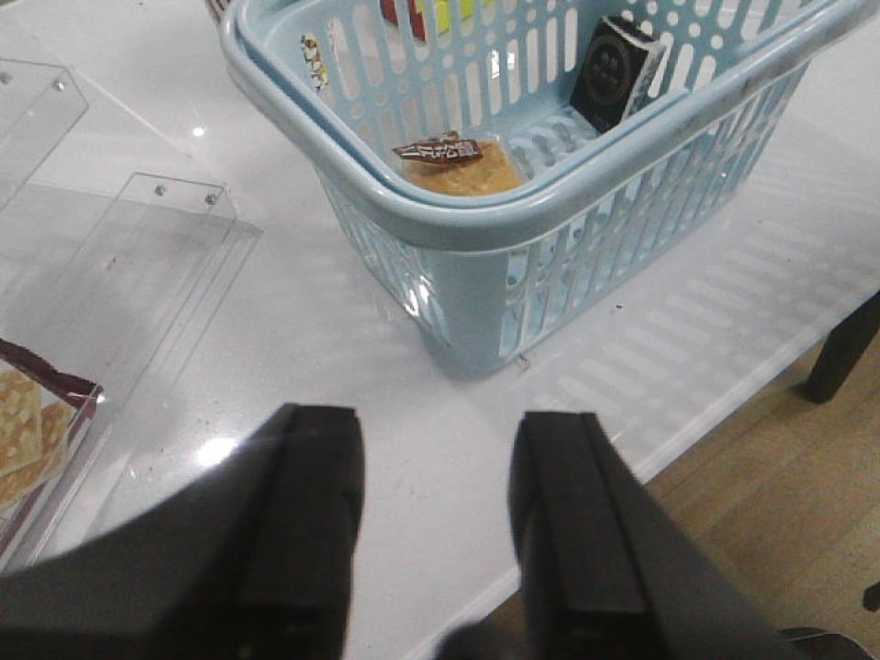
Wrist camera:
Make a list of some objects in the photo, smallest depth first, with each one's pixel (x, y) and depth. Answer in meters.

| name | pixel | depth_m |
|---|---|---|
| light blue plastic basket | [487, 278] | 0.317 |
| red and yellow package | [46, 411] | 0.385 |
| brown snack package | [491, 173] | 0.456 |
| red and yellow package | [453, 164] | 0.459 |
| black box | [619, 68] | 0.485 |

